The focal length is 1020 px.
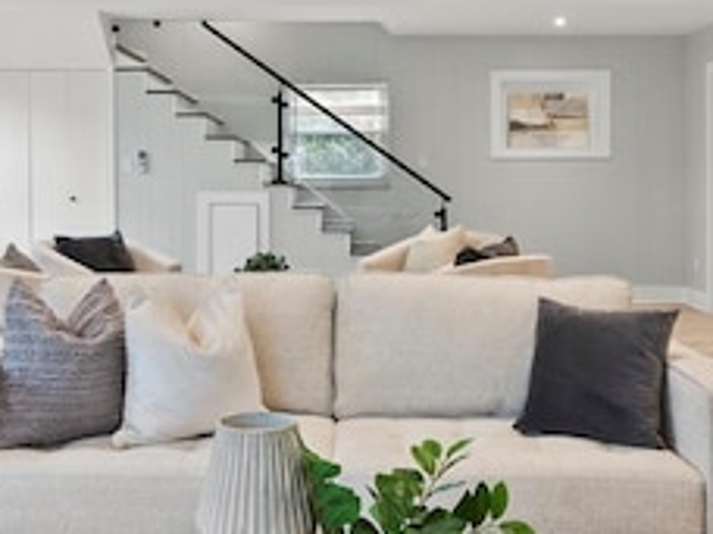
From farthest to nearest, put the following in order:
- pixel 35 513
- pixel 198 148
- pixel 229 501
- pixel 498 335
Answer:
pixel 198 148
pixel 498 335
pixel 35 513
pixel 229 501

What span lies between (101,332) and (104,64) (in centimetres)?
585

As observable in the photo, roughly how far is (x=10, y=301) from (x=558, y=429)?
5.21 ft

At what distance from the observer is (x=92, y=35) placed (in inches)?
315

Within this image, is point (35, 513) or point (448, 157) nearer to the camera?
point (35, 513)

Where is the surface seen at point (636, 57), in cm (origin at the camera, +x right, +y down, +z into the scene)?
(261, -197, 948)

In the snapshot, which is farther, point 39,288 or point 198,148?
point 198,148

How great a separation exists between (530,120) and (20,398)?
7.44 meters

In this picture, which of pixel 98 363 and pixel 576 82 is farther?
pixel 576 82

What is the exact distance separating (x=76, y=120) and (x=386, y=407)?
601 centimetres

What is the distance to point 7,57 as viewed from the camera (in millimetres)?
8226

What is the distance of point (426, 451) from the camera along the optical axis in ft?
5.48

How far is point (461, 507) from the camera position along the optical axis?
1592 mm

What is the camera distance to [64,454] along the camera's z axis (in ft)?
9.00

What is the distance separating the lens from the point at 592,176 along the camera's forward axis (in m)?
9.63

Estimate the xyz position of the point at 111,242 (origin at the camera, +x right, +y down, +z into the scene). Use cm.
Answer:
(-135, -14, 559)

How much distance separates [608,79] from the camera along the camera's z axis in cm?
950

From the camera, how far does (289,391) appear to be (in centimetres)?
321

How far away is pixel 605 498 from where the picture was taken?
2675 millimetres

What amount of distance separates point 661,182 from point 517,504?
24.5 ft

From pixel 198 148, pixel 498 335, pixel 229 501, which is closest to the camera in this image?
pixel 229 501

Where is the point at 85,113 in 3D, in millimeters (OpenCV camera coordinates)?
(-2271, -1291, 8432)

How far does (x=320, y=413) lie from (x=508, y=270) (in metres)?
1.68
